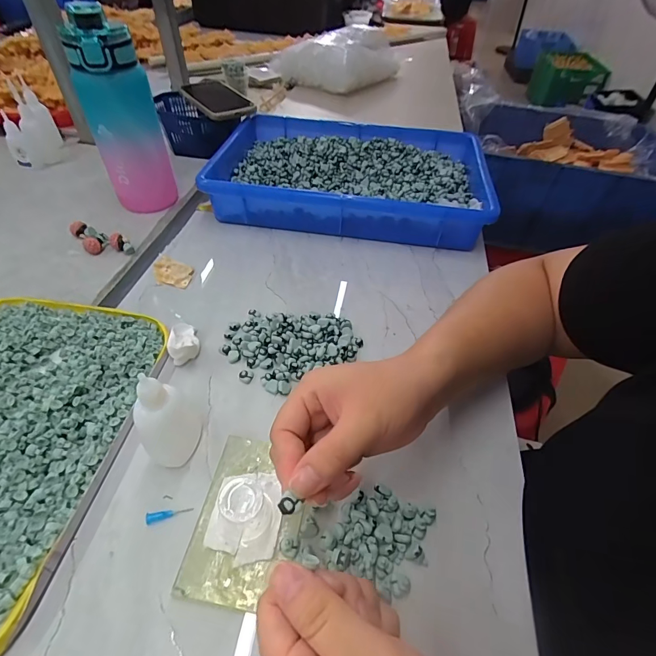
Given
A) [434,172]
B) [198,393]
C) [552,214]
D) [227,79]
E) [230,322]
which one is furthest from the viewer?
[552,214]

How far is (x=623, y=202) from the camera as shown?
875 millimetres

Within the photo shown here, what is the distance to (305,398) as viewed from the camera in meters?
0.227

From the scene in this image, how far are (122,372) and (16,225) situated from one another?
334 mm

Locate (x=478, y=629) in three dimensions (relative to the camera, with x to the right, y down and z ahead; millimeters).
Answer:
(91, 183, 229)

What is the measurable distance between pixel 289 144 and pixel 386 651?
609 mm

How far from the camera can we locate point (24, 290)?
0.410 metres

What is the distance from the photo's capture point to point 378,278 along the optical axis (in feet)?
1.466

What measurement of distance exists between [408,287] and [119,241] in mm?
350

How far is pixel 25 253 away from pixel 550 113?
1303 millimetres

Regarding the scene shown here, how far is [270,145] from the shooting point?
0.605m

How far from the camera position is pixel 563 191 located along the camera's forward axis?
0.872m

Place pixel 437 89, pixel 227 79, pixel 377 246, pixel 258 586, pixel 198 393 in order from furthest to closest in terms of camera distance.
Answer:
pixel 437 89 → pixel 227 79 → pixel 377 246 → pixel 198 393 → pixel 258 586

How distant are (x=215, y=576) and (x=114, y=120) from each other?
1.564ft

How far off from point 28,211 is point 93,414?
38.5 cm

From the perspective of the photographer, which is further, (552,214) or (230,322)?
(552,214)

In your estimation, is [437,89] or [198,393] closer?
[198,393]

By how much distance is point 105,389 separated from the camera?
12.52 inches

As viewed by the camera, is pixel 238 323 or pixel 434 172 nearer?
pixel 238 323

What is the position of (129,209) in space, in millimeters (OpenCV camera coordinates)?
(-271, -161, 516)

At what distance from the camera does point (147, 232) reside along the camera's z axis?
0.486 meters

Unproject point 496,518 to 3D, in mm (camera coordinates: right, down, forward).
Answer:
(121, 136, 271)

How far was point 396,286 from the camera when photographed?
1.438 ft
